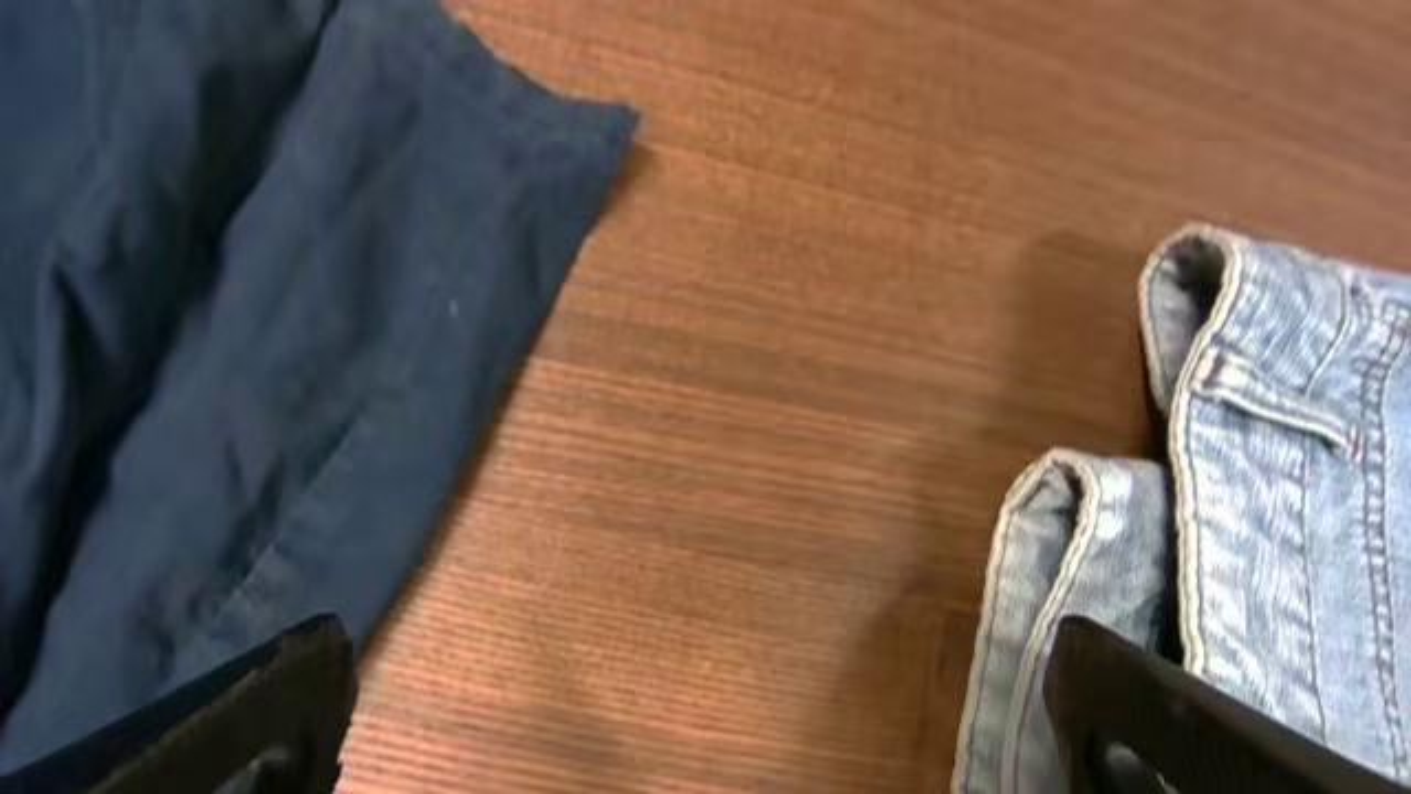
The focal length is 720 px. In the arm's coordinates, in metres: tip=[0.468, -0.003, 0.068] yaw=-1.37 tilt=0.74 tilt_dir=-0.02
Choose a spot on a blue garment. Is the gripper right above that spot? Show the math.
Blue garment: pixel (300, 188)
Spot straight below the gripper: (638, 624)
Error right in the picture: about -0.084 m
Error up in the picture: about 0.099 m
Picture right, in the arm's axes = (cos(yaw), sin(yaw)) = (cos(-1.37), sin(-1.37)) = (0.199, -0.980)
Picture up, in the arm's axes = (-sin(yaw), cos(yaw)) = (0.980, 0.199)
Move = error right * picture right + error up * picture up = -0.084 * (0.199, -0.980) + 0.099 * (0.980, 0.199) = (0.080, 0.102) m
Goal = tip + move = (0.468, -0.003) + (0.080, 0.102) = (0.548, 0.099) m
Length of the move = sqrt(0.080^2 + 0.102^2) = 0.130 m
Lined up (within 0.02 m)? 0.130 >= 0.02, so no
